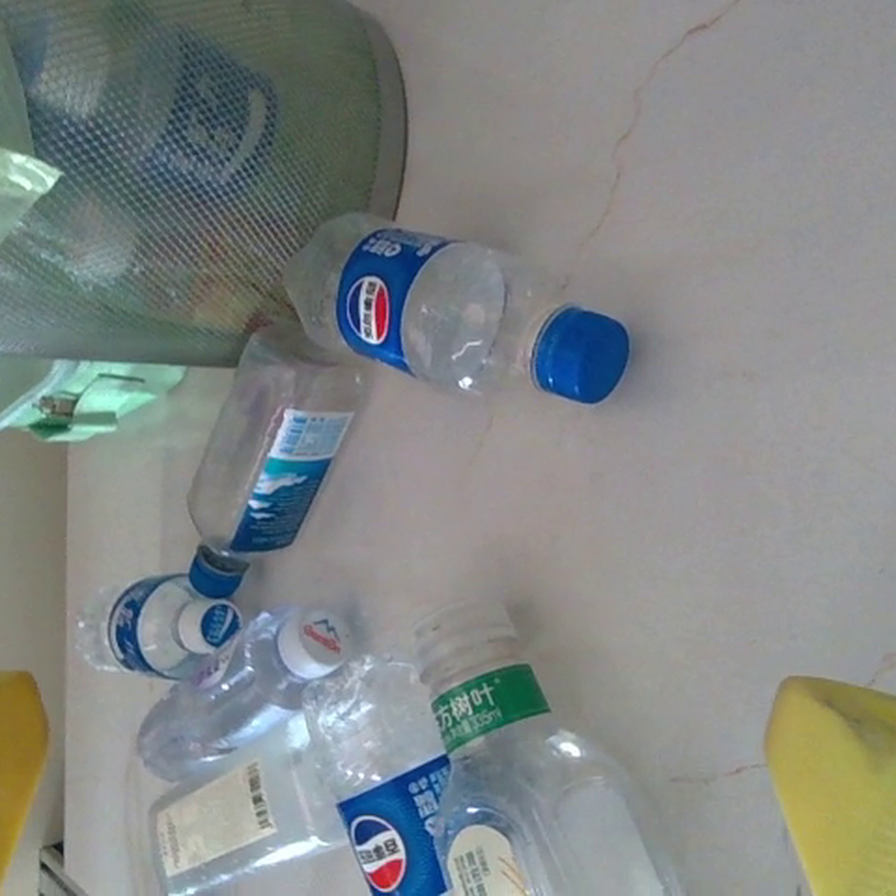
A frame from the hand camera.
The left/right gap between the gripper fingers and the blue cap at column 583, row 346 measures 5.7 cm right.
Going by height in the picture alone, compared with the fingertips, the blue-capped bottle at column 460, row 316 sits higher.
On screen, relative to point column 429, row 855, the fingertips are higher.
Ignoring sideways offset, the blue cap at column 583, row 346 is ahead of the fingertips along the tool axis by 15.7 cm.
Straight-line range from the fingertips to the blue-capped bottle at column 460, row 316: 18.5 cm.
